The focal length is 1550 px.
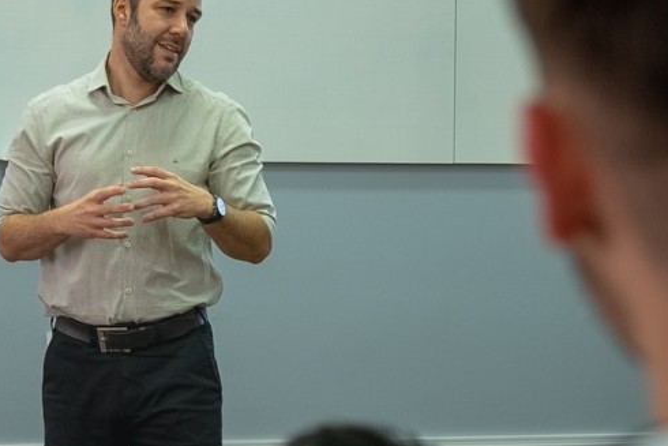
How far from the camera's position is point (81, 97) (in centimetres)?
383

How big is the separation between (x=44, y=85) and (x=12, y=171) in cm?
153

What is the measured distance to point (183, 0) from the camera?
371cm

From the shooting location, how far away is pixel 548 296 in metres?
5.84

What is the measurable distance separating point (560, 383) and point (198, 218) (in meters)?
2.60

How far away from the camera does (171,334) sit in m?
3.69

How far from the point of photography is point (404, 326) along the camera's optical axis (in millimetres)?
5711

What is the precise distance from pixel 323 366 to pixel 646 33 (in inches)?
201

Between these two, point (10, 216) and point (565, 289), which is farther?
point (565, 289)

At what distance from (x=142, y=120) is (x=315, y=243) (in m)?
1.88

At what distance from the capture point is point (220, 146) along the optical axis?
12.5 feet

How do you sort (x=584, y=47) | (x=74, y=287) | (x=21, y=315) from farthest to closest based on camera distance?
(x=21, y=315) > (x=74, y=287) > (x=584, y=47)

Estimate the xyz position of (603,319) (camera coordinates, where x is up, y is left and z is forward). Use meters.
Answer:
(-0.04, -0.12, 0.68)

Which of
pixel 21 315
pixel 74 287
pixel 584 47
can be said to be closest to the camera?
pixel 584 47

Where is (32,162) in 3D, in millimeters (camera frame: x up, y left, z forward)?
(147, 738, 3771)

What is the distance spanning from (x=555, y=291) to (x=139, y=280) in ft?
8.35

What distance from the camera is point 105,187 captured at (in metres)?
3.59

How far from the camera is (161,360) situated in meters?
3.67

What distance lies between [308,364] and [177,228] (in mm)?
1975

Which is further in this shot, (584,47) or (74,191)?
(74,191)

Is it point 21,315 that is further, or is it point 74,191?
point 21,315

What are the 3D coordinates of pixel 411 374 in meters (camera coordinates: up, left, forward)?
(-0.56, -0.28, 5.72)

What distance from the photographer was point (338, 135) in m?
5.55
